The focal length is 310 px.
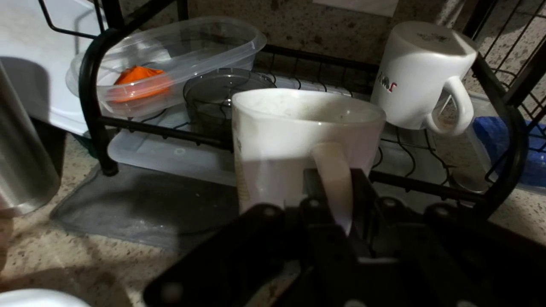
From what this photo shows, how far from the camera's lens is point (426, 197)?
326 millimetres

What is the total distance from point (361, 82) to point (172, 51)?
29.6 centimetres

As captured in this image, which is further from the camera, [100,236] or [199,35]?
[199,35]

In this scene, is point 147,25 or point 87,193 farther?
point 147,25

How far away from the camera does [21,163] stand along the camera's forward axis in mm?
296

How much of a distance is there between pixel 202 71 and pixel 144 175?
136 mm

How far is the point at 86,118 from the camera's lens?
0.311m

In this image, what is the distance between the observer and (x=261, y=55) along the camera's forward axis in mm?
494

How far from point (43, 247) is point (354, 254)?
0.322 meters

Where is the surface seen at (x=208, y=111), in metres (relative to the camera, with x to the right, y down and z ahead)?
(-0.081, -0.051, 0.378)

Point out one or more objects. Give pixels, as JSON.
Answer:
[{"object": "wire dish drying rack", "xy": [87, 89]}]

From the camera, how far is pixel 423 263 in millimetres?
86

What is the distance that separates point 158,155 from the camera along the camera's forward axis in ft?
1.101

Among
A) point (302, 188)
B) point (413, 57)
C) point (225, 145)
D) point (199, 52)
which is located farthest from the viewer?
point (199, 52)

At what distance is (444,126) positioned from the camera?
0.371 meters

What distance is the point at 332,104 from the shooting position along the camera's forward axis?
230mm

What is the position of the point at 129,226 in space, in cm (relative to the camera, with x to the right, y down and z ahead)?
(-14.4, 7.2, 30.9)

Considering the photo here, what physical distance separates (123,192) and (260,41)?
24.1cm
